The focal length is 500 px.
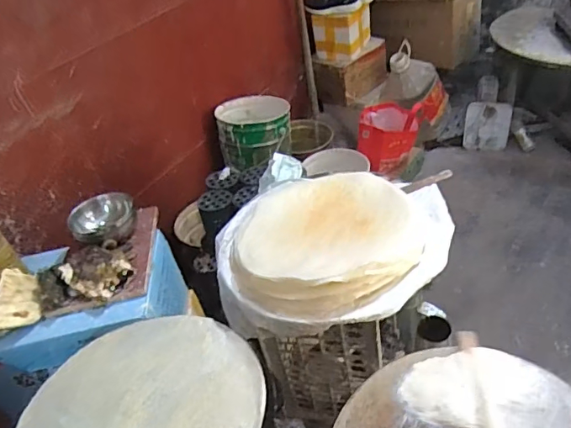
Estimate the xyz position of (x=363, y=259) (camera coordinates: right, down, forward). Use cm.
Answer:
(14.3, 8.3, 89.4)

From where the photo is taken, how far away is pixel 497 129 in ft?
8.895

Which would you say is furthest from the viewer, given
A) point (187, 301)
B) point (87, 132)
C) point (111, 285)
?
point (87, 132)

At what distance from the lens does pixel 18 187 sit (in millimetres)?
1486

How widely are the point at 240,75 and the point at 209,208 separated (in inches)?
44.68

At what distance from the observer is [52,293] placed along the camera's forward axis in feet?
3.461

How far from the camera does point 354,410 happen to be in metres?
0.705

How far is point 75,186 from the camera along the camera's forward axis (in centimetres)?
165.6

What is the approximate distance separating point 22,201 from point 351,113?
1867mm

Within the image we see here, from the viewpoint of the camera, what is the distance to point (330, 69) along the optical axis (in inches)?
103.27

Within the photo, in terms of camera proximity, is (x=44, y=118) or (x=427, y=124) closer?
(x=44, y=118)

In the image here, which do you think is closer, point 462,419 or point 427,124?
point 462,419

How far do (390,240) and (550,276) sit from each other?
4.291 ft

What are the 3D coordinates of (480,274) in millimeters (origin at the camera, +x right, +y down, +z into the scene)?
(816, 252, 2006)

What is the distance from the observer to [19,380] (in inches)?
41.81

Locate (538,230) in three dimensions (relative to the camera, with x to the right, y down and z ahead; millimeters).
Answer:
(1169, 76, 2206)

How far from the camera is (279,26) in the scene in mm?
2502

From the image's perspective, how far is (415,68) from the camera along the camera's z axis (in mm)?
2663

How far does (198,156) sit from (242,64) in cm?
54.0

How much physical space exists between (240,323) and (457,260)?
1.374 metres

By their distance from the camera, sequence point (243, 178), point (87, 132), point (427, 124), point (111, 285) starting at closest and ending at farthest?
point (111, 285)
point (243, 178)
point (87, 132)
point (427, 124)

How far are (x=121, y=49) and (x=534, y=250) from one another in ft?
5.925

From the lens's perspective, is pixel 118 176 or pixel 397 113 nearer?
pixel 118 176
